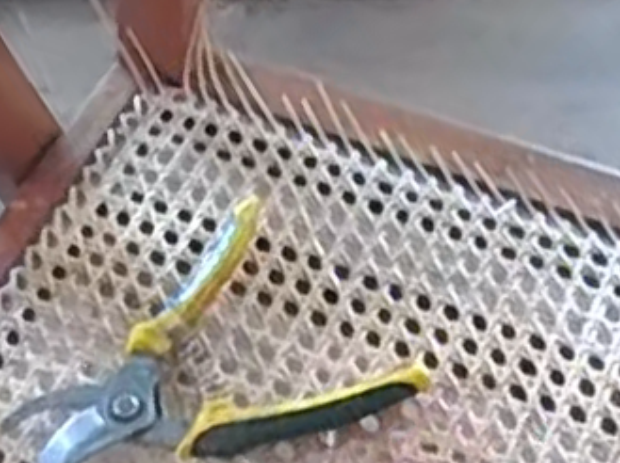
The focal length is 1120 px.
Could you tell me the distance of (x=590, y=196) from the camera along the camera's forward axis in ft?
2.04

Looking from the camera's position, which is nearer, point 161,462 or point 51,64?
point 161,462

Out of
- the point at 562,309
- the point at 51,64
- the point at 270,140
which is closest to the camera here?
the point at 562,309

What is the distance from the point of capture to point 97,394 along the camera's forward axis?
524mm

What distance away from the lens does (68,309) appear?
1.845 feet

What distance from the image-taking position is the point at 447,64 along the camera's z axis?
142.0cm

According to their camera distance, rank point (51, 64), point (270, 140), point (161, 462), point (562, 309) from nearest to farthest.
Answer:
point (161, 462)
point (562, 309)
point (270, 140)
point (51, 64)

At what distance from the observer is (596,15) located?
4.710 ft

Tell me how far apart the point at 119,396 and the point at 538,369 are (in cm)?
20.3

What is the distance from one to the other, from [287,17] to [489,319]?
86.2 cm

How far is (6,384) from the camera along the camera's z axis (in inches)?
20.95

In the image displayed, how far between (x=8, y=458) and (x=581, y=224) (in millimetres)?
320

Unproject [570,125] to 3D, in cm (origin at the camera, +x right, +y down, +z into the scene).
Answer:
(31.7, -12.9, 139.0)

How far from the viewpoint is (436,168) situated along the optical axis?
2.054 feet

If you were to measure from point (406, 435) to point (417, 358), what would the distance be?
0.04 meters

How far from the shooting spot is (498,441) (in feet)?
1.72

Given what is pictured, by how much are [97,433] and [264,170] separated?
7.37 inches

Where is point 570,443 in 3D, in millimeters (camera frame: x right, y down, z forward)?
(121, 99, 525)

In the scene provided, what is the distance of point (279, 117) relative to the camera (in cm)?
64.7

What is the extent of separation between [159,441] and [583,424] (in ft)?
0.65

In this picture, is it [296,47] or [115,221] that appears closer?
[115,221]

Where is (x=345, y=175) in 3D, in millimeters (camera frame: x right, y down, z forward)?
(20, -31, 624)

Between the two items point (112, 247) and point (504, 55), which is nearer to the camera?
point (112, 247)
